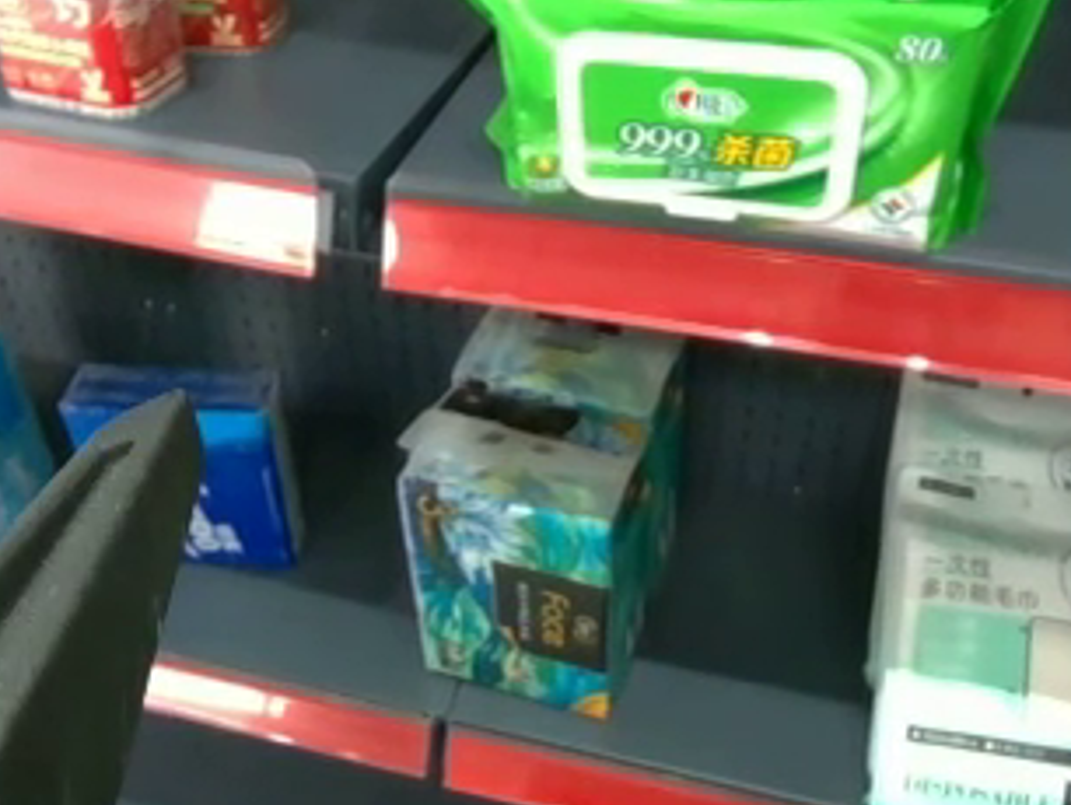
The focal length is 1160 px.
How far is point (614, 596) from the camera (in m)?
0.686
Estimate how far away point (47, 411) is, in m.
0.968
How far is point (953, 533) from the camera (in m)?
0.753
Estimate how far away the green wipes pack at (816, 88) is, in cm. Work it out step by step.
Real span ≈ 18.8 cm
Opposite edges: (505, 76), (1005, 96)
Span in pixels = √((1005 - 505)² + (96 - 76)²) = 500 px
Distance from the camera = focal length · real span / span in pixels = 1160 · 18.8 / 500 = 43.6 cm
